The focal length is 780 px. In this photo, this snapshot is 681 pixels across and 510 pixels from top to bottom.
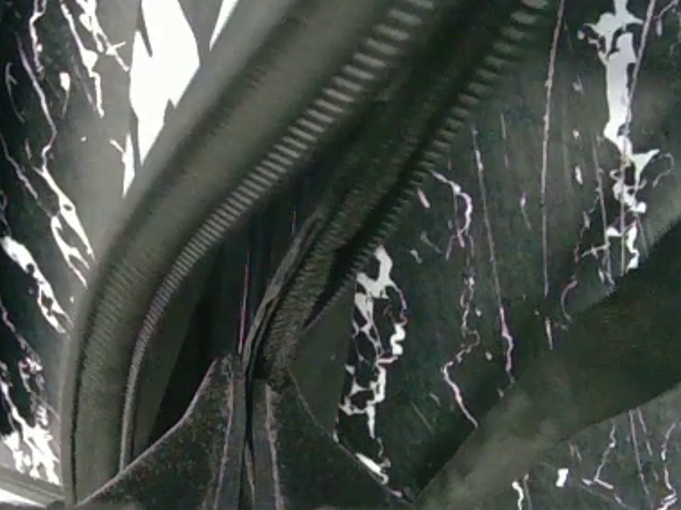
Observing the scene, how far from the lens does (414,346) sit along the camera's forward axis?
0.955 ft

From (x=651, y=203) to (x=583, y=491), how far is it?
113mm

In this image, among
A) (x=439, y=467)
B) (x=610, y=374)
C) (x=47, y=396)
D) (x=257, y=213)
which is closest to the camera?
(x=257, y=213)

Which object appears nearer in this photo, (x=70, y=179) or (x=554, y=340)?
(x=554, y=340)

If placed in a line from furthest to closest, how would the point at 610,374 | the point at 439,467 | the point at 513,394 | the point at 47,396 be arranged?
the point at 47,396 → the point at 439,467 → the point at 513,394 → the point at 610,374

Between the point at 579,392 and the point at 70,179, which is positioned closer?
the point at 579,392

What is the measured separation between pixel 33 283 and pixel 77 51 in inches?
5.96

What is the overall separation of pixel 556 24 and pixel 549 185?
4.7 centimetres

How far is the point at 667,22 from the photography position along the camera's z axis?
0.666 feet

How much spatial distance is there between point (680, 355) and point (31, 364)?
1.178 ft

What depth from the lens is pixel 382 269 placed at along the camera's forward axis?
28.2cm

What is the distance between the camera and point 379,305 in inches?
11.49

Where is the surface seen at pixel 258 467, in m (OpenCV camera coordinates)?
(-0.010, 0.025, 0.091)

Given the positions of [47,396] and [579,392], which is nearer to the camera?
[579,392]

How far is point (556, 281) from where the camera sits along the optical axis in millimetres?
250

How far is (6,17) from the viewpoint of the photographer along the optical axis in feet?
1.079

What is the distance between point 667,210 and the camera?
0.223 meters

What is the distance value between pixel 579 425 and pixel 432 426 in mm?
58

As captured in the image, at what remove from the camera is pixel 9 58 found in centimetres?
33.8

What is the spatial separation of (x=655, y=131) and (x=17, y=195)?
300mm

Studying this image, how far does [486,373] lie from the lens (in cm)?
27.9

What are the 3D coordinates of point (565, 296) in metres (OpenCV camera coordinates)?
(0.069, 0.013, 0.250)

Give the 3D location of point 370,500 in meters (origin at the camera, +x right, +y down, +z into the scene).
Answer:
(0.003, 0.026, 0.081)
